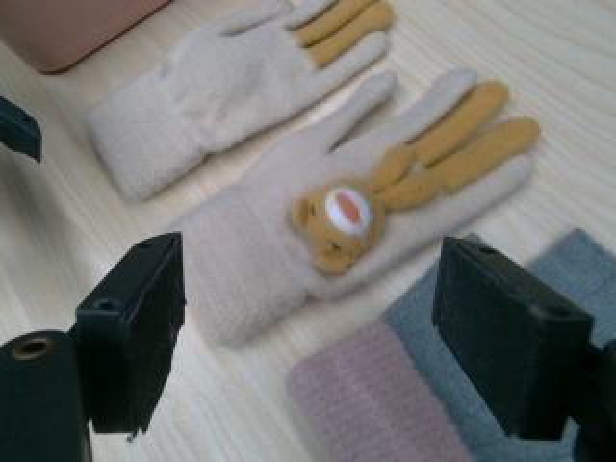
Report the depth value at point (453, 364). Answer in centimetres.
Point (453, 364) sits about 18.3 centimetres away.

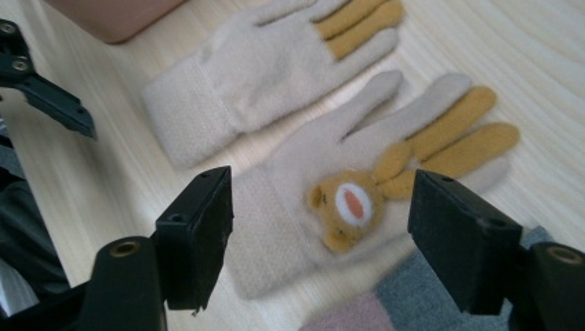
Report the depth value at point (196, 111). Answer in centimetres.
Point (196, 111) sits about 21.0 centimetres away.

